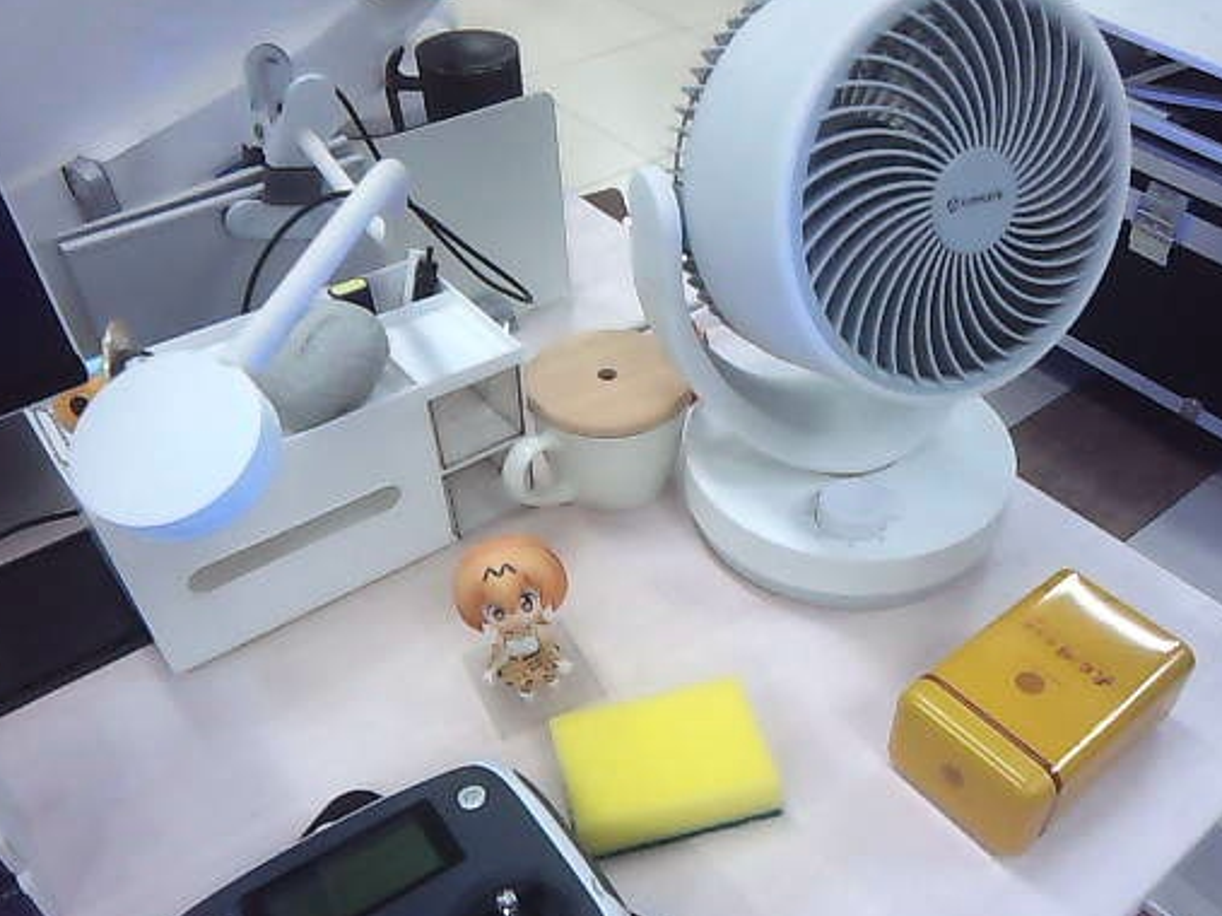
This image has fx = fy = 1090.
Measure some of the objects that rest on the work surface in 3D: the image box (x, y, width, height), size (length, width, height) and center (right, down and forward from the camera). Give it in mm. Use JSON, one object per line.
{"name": "yellow tin box", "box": [889, 571, 304, 282], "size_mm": [133, 85, 62], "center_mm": [215, 132, 527]}
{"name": "anime figurine", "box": [453, 535, 118, 166], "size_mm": [51, 38, 97], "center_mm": [-49, 91, 567]}

